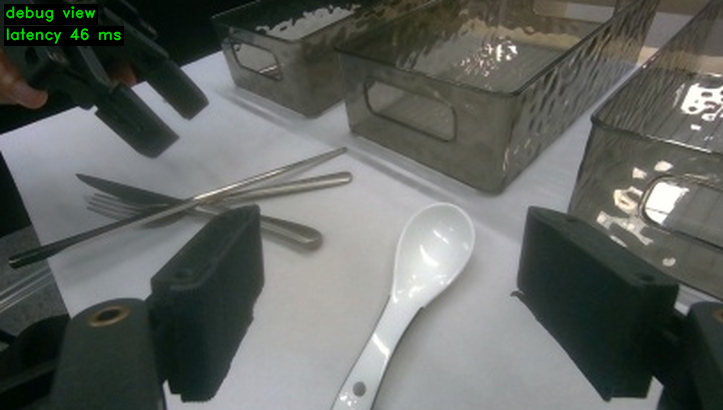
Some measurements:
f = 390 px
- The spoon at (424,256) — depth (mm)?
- 236 mm
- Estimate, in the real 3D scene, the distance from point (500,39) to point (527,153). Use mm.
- 251 mm
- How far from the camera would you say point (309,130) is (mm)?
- 362 mm
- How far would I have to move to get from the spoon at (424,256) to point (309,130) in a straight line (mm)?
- 184 mm
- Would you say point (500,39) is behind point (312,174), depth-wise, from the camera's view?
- yes
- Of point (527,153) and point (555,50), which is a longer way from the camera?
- point (555,50)
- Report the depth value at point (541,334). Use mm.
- 192 mm
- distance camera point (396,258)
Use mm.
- 224 mm
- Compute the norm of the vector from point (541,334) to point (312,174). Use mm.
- 197 mm
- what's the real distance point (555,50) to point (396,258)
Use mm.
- 341 mm
